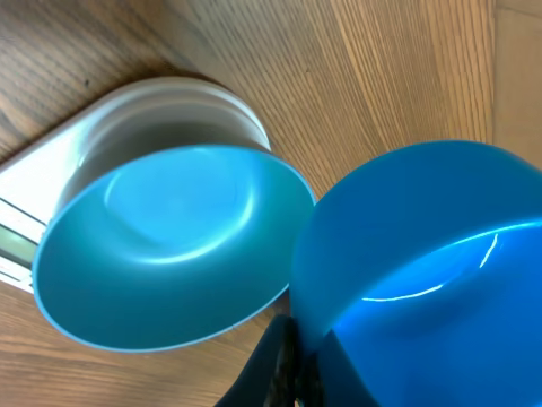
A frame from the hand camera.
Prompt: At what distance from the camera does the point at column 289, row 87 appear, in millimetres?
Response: 300 mm

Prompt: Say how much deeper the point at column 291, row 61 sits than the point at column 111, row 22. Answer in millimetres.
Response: 60 mm

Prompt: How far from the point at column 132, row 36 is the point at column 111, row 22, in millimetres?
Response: 14 mm

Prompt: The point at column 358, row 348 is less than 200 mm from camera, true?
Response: yes

